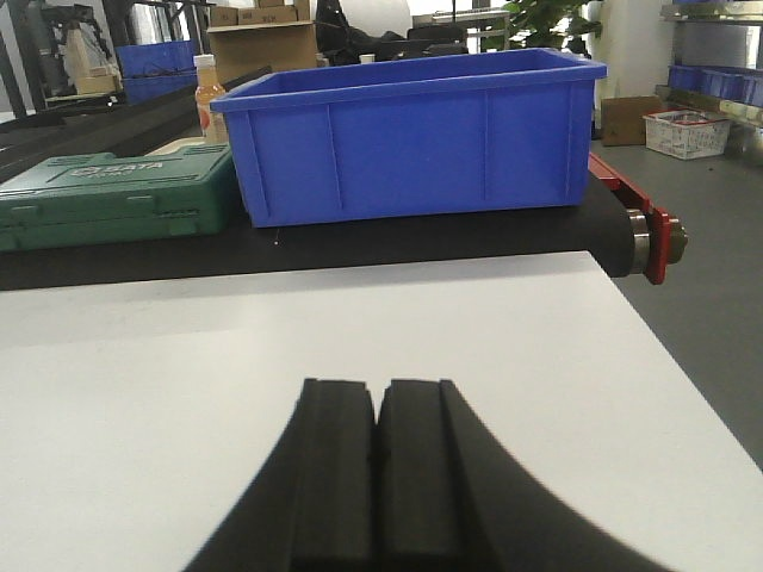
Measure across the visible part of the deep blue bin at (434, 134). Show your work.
Real size ≈ 44.0 cm
Edges: (232, 149), (590, 124)
Size in pixels = √((590 − 232)² + (149 − 124)²) = 359 px
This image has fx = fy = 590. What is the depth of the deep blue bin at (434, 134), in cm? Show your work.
Distance = focal length × real size / size in pixels = 590 × 44.0 / 359 = 72.3 cm
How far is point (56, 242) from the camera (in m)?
0.791
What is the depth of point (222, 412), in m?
0.490
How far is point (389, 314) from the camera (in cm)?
62.3
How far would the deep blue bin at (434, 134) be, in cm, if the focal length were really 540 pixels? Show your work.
Distance = focal length × real size / size in pixels = 540 × 44.0 / 359 = 66.2 cm
